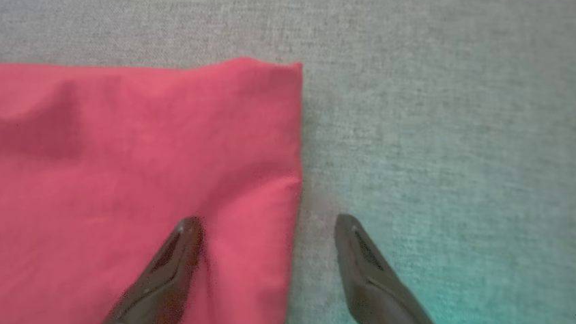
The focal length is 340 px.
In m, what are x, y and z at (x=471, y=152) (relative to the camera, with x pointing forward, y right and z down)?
(0.104, 0.054, -0.003)

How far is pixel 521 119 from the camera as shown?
4.15 inches

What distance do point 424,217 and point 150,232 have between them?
80 mm

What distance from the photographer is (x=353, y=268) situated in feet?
0.278

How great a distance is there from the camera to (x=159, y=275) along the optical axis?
77mm

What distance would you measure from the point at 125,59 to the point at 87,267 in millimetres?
83

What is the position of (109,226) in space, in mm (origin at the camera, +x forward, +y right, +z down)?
(94, -53, 19)

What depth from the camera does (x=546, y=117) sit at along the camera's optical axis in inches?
4.13

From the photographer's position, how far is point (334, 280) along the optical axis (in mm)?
95

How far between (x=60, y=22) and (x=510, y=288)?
0.195 m

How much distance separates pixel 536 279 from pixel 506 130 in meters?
0.043

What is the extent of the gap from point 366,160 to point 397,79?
0.097 ft

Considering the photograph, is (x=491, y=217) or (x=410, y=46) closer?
(x=491, y=217)

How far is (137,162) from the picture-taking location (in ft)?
0.323

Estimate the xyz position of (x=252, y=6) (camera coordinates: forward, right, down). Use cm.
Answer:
(13.3, -1.4, -5.9)

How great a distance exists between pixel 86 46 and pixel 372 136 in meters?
0.121

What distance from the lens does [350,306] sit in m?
0.084

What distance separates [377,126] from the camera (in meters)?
0.109

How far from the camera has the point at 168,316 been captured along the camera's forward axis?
2.98 inches

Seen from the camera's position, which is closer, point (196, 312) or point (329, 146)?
point (196, 312)
